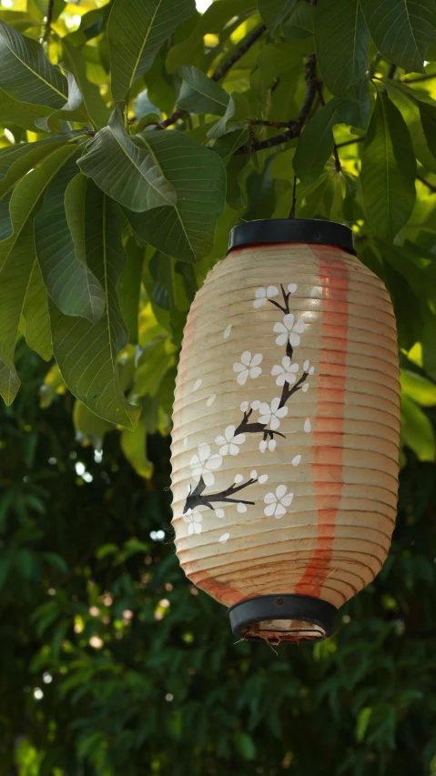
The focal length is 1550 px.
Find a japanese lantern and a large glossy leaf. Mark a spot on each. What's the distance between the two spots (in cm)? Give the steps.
Japanese lantern: at (285, 430), depth ≈ 155.1 cm
Large glossy leaf: at (101, 337), depth ≈ 164.5 cm
Gap across the image ≈ 21.4 cm
Depth gap = 164.5 - 155.1 = 9.4 cm
Distance = √(gap across the image² + depth gap²) = √(21.4² + 9.4²) = 23.4 cm
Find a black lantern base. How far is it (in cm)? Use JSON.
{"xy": [282, 619], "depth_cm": 160.5}
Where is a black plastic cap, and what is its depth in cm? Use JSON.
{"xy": [292, 233], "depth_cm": 166.9}
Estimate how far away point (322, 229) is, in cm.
167.9
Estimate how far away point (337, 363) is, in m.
1.585
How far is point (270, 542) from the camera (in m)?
1.547
